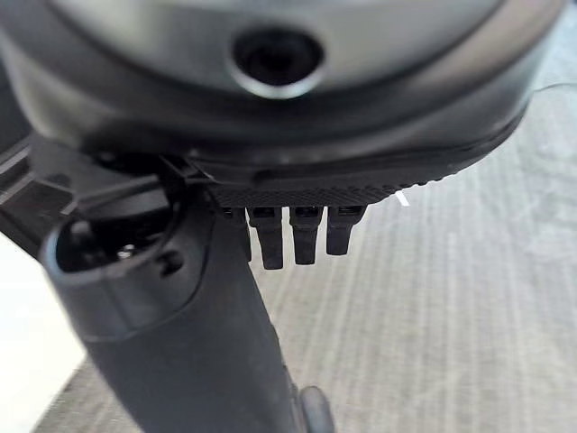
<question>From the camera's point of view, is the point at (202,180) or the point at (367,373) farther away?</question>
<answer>The point at (367,373) sits farther back.</answer>
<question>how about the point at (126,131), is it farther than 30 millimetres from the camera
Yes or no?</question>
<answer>Yes.</answer>
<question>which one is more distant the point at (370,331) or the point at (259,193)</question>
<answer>I'd go with the point at (370,331).</answer>
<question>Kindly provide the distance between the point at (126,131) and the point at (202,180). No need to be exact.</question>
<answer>About 18 millimetres, straight-line.</answer>
